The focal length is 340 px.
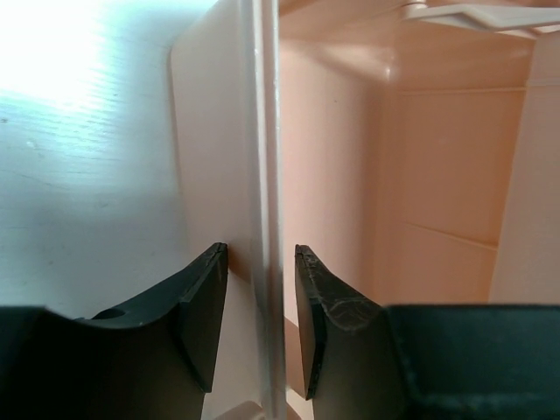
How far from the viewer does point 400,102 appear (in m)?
0.261

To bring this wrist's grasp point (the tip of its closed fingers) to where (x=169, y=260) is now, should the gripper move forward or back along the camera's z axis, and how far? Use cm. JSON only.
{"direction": "forward", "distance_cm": 5.8}

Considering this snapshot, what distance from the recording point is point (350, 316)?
0.239ft

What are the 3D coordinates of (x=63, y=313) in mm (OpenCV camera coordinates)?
(-110, 53, 179)

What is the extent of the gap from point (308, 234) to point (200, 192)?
0.111 metres

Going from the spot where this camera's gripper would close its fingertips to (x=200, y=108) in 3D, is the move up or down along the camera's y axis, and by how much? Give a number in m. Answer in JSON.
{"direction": "up", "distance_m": 0.063}

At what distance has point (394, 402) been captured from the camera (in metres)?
0.037

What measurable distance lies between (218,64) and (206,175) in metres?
0.050

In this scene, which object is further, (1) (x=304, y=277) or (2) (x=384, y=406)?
(1) (x=304, y=277)

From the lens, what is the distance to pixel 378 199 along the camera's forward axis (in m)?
0.290

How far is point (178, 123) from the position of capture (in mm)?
184

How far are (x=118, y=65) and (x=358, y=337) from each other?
0.174m

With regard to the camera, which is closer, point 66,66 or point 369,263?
point 66,66

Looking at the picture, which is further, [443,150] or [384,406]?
[443,150]

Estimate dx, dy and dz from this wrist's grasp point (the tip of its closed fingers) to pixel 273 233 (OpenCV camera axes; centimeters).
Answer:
(0.5, -1.0, -2.7)

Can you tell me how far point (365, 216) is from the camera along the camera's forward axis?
0.287 m

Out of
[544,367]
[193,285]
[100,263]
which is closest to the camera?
[544,367]

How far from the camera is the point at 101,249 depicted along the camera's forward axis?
0.183m

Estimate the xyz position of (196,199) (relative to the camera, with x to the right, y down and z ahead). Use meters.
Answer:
(-0.040, -0.007, 0.178)

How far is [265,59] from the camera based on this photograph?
110 mm

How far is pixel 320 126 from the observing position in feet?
0.796

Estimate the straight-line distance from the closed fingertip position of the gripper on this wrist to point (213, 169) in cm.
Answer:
4.2

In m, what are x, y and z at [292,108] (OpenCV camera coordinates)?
(0.013, -0.069, 0.227)

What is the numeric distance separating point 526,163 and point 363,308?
18.6cm

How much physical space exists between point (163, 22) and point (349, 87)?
0.133 m

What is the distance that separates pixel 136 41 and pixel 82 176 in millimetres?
72

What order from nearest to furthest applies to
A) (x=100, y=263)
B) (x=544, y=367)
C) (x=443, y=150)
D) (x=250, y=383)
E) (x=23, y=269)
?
(x=544, y=367) < (x=250, y=383) < (x=23, y=269) < (x=100, y=263) < (x=443, y=150)
